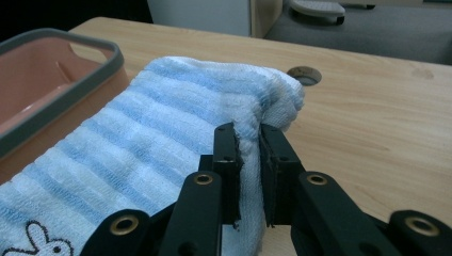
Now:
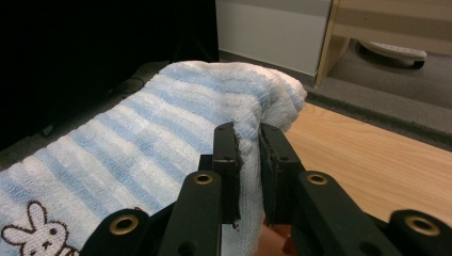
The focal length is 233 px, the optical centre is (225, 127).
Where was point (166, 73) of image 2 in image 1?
moved
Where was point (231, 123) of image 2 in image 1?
moved
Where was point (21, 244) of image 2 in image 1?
out of view
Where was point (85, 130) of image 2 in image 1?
moved
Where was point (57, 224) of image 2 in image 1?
moved
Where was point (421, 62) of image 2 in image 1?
[342, 17]
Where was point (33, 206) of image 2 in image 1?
moved
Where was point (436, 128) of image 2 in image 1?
hidden
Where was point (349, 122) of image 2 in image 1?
[211, 34]
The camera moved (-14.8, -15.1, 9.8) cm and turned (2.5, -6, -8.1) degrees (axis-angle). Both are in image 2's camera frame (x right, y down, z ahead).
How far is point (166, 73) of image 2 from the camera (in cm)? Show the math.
Match in image 1: it moved, so can't triangulate
Estimated depth ~ 17.9 cm
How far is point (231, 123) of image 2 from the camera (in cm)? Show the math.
Match in image 1: it moved, so can't triangulate
Estimated depth ~ 10.8 cm
